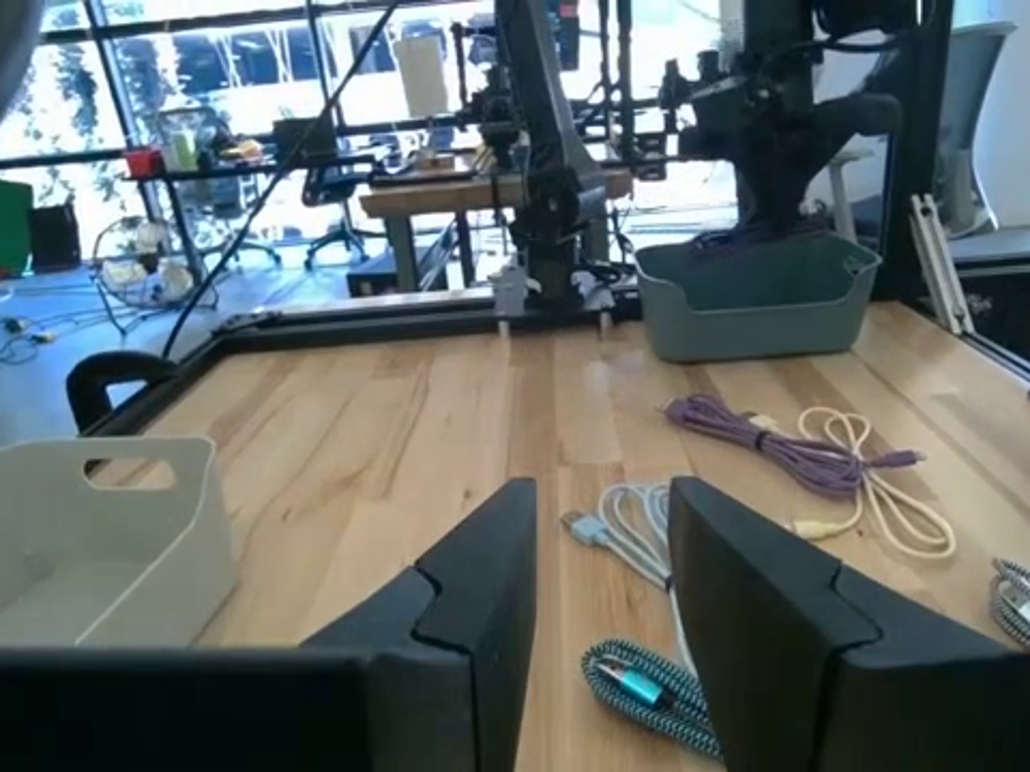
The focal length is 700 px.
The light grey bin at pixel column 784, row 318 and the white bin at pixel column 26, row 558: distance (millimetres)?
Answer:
565mm
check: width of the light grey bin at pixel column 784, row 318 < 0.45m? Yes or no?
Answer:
yes
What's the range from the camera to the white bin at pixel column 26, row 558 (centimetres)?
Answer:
39.2cm
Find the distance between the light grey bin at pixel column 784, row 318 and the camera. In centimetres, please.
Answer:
59.8cm
